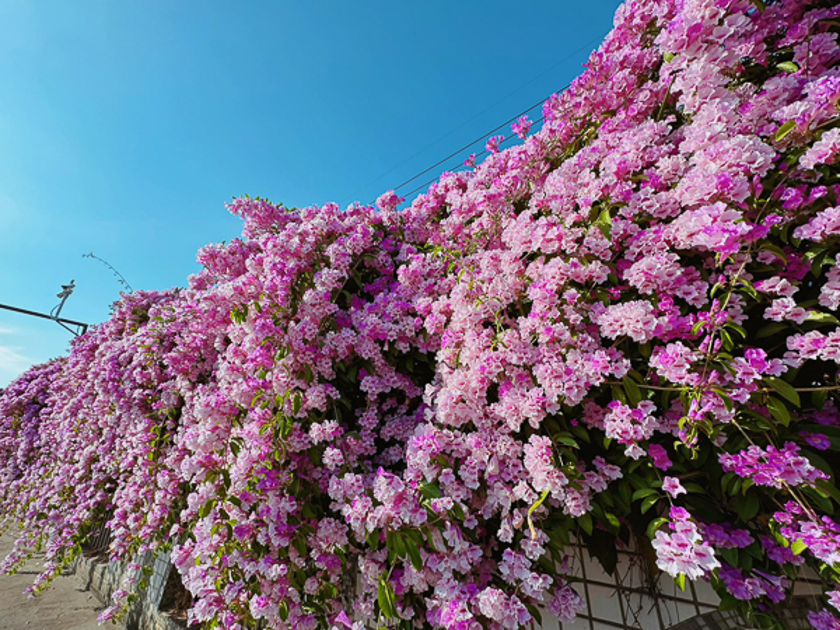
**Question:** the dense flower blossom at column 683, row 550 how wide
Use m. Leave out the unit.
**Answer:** 0.150

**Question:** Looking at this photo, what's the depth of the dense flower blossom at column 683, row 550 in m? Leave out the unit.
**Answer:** 1.061

